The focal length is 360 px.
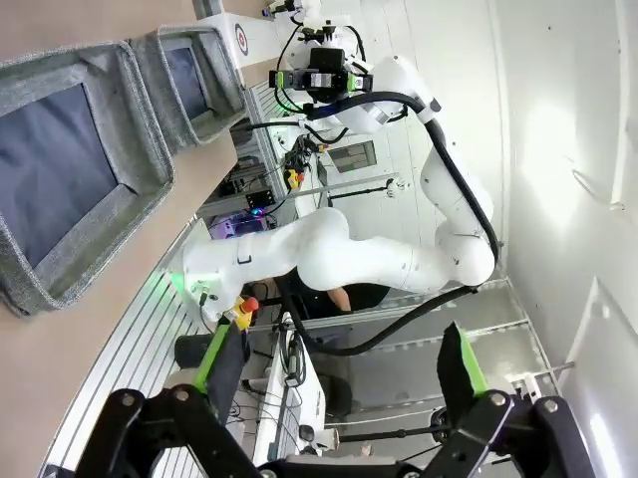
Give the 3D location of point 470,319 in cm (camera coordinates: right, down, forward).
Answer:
(144.6, 72.7, 330.4)

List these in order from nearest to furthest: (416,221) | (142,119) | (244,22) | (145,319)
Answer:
(142,119)
(145,319)
(244,22)
(416,221)

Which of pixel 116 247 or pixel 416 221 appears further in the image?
pixel 416 221

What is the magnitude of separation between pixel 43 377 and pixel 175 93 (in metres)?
0.436

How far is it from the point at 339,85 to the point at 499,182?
11.713 feet

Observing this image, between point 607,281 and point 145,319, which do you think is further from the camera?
point 607,281

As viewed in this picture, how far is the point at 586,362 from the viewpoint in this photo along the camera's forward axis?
7.061ft

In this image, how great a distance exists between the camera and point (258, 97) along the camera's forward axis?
1743 mm

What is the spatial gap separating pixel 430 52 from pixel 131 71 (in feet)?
10.418

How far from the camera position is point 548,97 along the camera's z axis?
2212mm

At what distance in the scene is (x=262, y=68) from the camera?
6.148 feet

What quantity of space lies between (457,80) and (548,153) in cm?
113.5

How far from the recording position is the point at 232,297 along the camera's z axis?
86.6cm

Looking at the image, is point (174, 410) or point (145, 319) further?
point (145, 319)

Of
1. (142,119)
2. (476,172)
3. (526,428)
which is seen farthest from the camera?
(476,172)

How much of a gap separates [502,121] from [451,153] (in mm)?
3128

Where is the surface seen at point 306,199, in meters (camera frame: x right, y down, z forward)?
(-0.094, -0.269, 2.130)

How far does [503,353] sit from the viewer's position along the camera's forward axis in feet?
9.277

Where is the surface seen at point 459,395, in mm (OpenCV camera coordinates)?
(46, 51, 110)

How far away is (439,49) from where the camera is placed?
9.369ft

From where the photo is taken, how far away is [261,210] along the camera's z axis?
2026mm

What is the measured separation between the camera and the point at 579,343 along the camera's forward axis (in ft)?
7.403

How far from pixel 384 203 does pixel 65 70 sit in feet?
11.661
